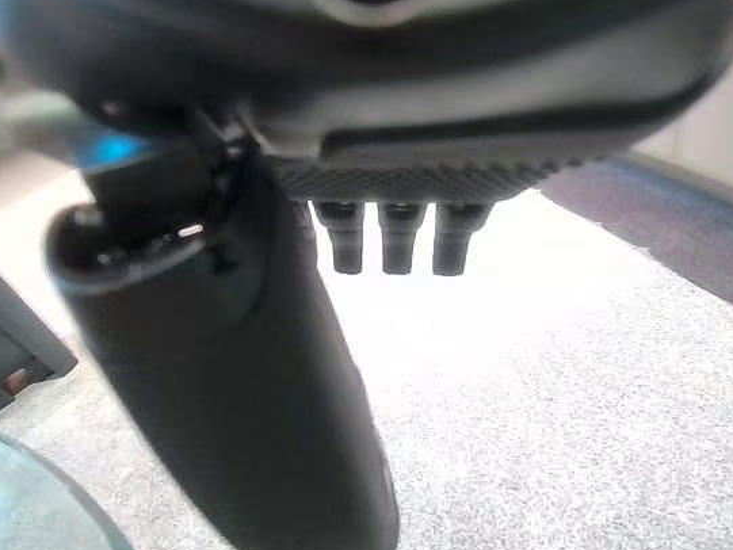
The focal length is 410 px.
Pixel (557, 325) — depth in millimeters? A rough figure will do. Say it as you would aloud. six hundred thirty-one millimetres
Could you check which is nearer to the camera, pixel (115, 247) or pixel (683, 256)? pixel (115, 247)
hey which is further back, pixel (588, 314) or pixel (553, 193) pixel (553, 193)
Let me check the distance from pixel (115, 247) to pixel (553, 193). (Unit: millimeters) A rough figure will do. Say it as you would aloud. nine hundred eighty millimetres
What is the distance between the camera and pixel (717, 122) in millimeters? A rough figure will do. Say it as you would aloud. six hundred two millimetres
Measure pixel (588, 314) to pixel (717, 122), straight line. (Unit: millimeters) A rough figure will do. Say it as you would aloud. three hundred twenty-five millimetres
Please estimate how far pixel (287, 300) lies from pixel (683, 256). (Unit: millimeters) A rough figure will do. Say it as you would aloud. eight hundred eight millimetres
What's the range from the camera to pixel (287, 300) in millimeters? A rough figure will do. Say it as you would aloud. sixty-five millimetres
